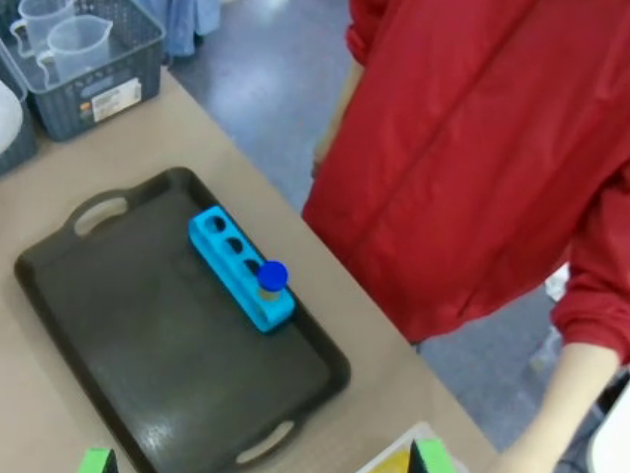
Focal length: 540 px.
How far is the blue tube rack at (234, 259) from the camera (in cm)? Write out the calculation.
True size: about 17.3 cm
Opposite edges: (199, 214), (282, 321)
Size in pixels = sqrt((282 - 199)^2 + (321 - 214)^2) = 135 px
Depth = focal length * true size / size in pixels = 540 * 17.3 / 135 = 69.2 cm
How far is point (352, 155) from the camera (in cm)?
68.1
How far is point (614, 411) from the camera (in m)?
0.70
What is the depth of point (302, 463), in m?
0.63
